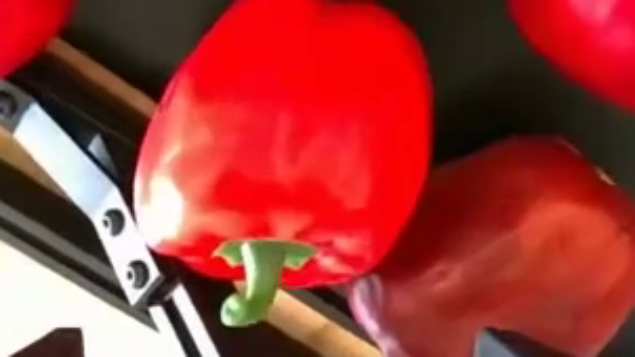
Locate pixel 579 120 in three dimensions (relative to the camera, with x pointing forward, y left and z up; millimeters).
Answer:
(239, -84, 18)

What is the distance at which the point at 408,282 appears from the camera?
20.2cm

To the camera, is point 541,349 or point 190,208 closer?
point 541,349

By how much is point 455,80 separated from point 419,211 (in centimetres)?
5.1

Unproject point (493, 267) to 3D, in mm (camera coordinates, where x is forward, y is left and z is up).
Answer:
(191, -46, -25)

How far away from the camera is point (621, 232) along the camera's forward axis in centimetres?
19.6

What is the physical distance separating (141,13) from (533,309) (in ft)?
0.500

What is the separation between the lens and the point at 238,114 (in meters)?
0.164

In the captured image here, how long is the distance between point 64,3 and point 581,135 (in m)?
0.170

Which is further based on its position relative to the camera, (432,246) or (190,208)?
(432,246)

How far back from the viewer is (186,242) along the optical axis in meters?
0.170

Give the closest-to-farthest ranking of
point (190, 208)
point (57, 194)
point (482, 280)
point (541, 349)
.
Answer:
point (541, 349)
point (190, 208)
point (482, 280)
point (57, 194)

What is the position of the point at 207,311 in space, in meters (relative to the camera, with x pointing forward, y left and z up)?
(0.203, 0.034, -0.041)

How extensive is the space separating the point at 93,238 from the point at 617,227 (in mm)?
178

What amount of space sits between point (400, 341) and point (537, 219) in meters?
0.054

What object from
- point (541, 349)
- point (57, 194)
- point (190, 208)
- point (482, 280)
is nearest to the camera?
point (541, 349)

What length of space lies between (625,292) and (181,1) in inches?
6.30

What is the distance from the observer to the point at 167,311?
20.8cm

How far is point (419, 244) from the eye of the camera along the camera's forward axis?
0.665 feet

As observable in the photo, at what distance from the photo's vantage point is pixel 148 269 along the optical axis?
204mm

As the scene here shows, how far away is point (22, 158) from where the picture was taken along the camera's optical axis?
0.246 metres

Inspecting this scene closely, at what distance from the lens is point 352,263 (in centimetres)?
17.8

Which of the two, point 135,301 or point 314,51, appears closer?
point 314,51
